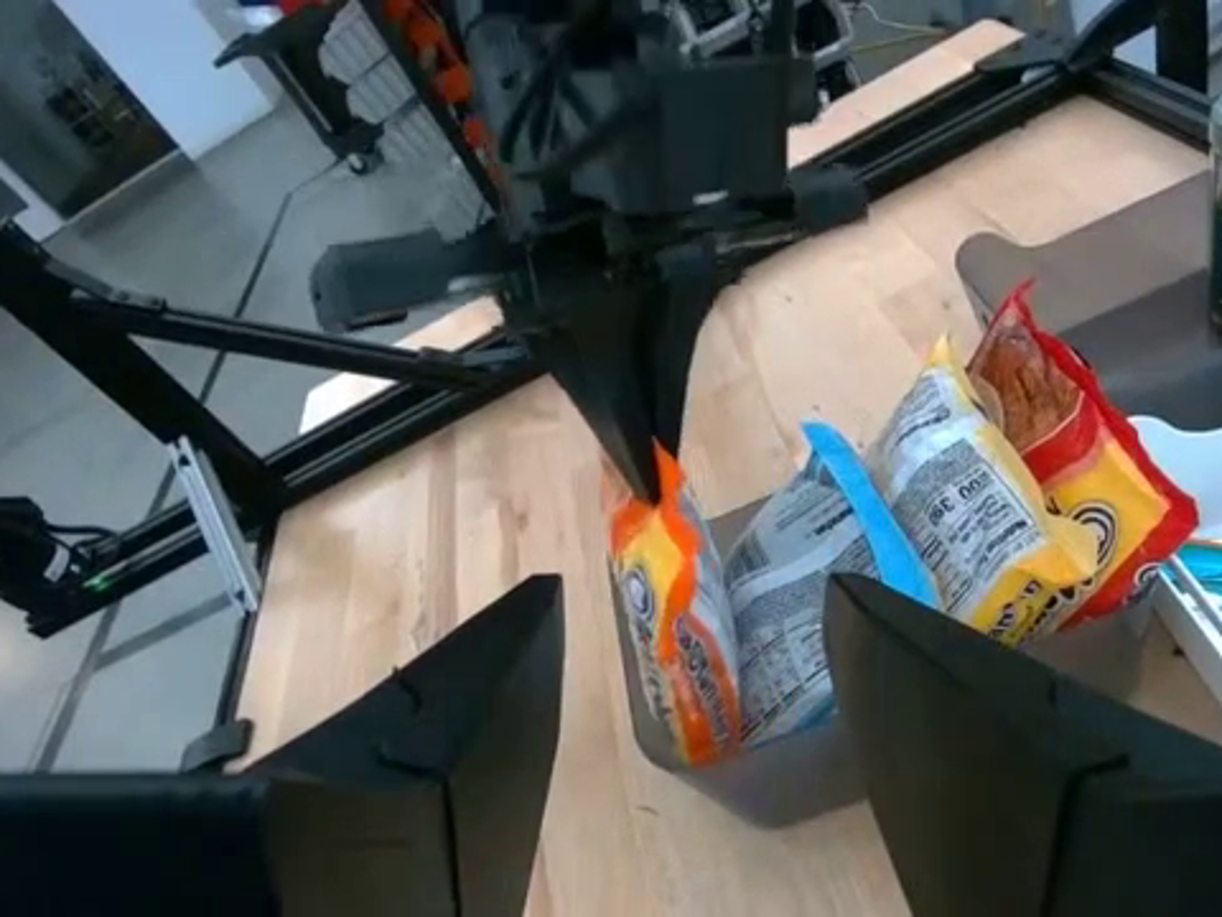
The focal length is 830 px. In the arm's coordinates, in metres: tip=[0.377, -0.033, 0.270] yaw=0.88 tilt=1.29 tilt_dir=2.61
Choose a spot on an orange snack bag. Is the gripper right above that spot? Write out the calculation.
Orange snack bag: pixel (663, 548)
Spot straight below the gripper: below the image
Offset right in the image ≈ -0.044 m
Offset up in the image ≈ 0.115 m
Image right, in the arm's axes = (cos(yaw), sin(yaw)) = (cos(0.88), sin(0.88)) = (0.637, 0.771)
Image up, in the arm's axes = (-sin(yaw), cos(yaw)) = (-0.771, 0.637)
Move = offset right × image right + offset up × image up = -0.044 × (0.637, 0.771) + 0.115 × (-0.771, 0.637) = (-0.117, 0.039) m
Target = tip + move = (0.377, -0.033) + (-0.117, 0.039) = (0.260, 0.006) m
Length of the move = √((-0.117)² + 0.039²) = 0.123 m
Lined up (within 0.02 m)? 0.123 ≥ 0.02, so no
